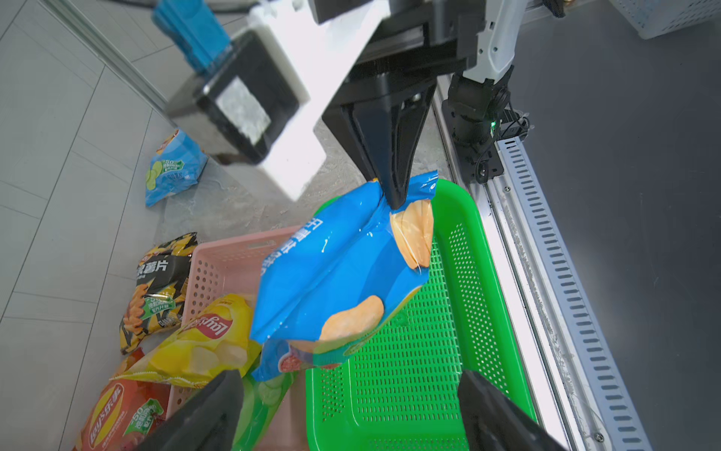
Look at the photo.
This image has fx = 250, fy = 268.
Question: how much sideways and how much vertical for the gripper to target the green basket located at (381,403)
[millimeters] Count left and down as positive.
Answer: [-45, 300]

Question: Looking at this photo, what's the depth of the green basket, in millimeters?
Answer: 383

